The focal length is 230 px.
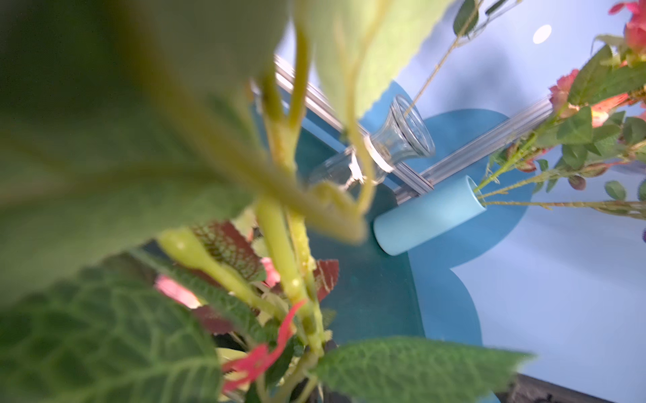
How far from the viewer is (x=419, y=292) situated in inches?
22.68

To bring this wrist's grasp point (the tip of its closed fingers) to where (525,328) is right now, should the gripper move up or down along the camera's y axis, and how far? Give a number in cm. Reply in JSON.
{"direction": "down", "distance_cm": 14.7}

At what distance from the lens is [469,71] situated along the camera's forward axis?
17.80 inches

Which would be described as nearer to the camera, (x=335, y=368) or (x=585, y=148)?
(x=335, y=368)

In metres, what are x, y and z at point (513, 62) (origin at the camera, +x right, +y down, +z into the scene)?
(0.378, -0.281, 0.440)

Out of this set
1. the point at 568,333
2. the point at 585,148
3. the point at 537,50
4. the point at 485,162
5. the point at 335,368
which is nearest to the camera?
the point at 335,368

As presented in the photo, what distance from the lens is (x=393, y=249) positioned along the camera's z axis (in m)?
0.507

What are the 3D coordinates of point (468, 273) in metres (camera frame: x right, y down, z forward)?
(0.343, 0.123, 0.519)

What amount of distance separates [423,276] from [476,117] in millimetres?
387

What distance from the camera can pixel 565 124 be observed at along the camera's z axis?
258mm

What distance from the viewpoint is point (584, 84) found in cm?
25.0

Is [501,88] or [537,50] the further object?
[501,88]

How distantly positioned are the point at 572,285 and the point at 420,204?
0.283m

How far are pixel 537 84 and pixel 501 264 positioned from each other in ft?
1.189

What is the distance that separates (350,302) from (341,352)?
0.332 m

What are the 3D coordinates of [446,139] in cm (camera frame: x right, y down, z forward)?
(33.7, -18.9, 59.6)

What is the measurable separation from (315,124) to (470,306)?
50.9 centimetres

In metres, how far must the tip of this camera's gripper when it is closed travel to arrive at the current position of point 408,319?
0.469

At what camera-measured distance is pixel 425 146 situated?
31.2 cm

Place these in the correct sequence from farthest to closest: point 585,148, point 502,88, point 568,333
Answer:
point 502,88, point 568,333, point 585,148

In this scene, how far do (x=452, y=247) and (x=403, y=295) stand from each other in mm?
177

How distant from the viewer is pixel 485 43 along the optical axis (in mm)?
413

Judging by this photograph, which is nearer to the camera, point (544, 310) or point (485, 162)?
point (544, 310)

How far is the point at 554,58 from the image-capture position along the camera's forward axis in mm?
436

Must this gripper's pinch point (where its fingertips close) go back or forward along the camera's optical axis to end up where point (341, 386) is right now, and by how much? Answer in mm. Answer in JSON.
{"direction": "back", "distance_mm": 28}

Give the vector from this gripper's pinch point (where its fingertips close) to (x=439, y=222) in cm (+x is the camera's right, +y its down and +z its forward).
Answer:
(23.7, -3.9, 35.1)

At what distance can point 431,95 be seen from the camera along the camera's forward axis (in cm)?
49.2
